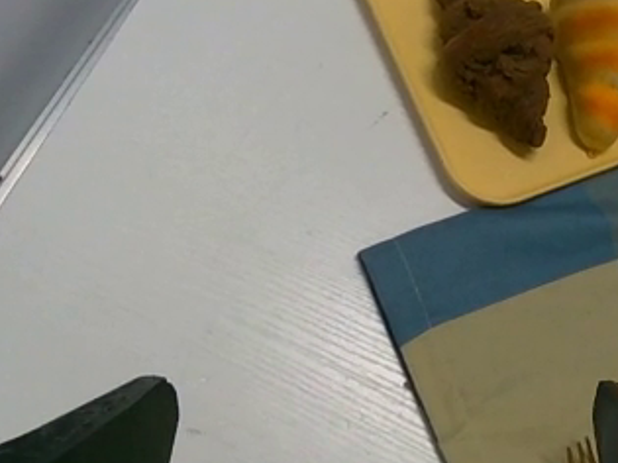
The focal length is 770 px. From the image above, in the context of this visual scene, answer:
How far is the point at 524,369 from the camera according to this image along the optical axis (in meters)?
0.430

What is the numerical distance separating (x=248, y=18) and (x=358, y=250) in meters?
0.167

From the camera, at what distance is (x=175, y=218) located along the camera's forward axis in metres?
0.465

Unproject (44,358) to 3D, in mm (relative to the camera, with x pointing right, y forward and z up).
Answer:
(-144, 438, -70)

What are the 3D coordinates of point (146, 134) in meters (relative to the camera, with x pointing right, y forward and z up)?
(-0.095, 0.483, 0.057)

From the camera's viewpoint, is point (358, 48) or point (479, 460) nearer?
point (479, 460)

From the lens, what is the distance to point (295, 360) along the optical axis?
43.7 cm

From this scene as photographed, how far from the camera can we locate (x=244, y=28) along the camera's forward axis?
0.508 meters

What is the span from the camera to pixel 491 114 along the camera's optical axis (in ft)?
1.564

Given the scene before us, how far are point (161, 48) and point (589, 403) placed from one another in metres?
0.337

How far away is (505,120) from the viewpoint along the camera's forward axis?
47.0 cm

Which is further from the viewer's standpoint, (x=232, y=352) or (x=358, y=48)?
(x=358, y=48)

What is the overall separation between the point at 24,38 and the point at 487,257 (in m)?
0.299

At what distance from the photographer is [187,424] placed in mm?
425

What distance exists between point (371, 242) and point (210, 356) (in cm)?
11.4

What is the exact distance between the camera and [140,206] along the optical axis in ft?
1.535

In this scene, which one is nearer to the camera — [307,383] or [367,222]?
[307,383]
